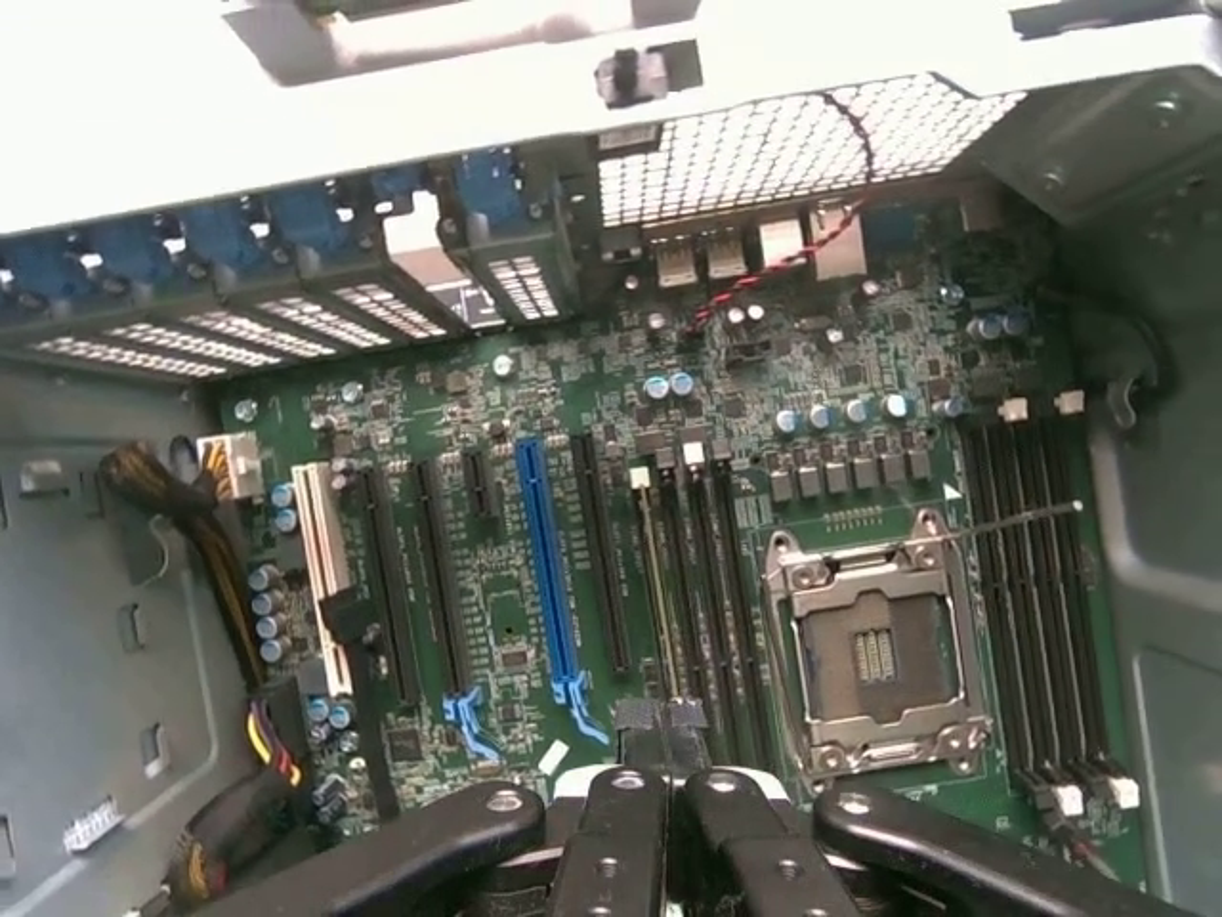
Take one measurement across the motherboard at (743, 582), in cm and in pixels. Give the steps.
Actual size: about 31.9 cm
Endpoints: (261, 648), (1095, 534)
Size in the image = sqrt((1095 - 261)^2 + (648 - 534)^2) = 842 px
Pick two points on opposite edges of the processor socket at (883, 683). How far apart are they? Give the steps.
Actual size: about 8.4 cm
Endpoints: (860, 546), (898, 764)
Size in the image = sqrt((898 - 860)^2 + (764 - 546)^2) = 221 px
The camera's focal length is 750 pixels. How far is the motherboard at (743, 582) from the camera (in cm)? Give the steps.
Distance from the camera = focal length * actual size / size in the image = 750 * 31.9 / 842 = 28.4 cm
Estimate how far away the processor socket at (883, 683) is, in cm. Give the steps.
Distance from the camera = focal length * actual size / size in the image = 750 * 8.4 / 221 = 28.5 cm
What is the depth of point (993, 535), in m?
0.28
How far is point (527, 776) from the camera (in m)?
0.29
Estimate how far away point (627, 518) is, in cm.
28.7
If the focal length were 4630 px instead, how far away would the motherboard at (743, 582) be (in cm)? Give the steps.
Distance from the camera = focal length * actual size / size in the image = 4630 * 31.9 / 842 = 175.4 cm
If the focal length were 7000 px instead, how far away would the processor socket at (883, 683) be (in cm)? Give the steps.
Distance from the camera = focal length * actual size / size in the image = 7000 * 8.4 / 221 = 266.1 cm
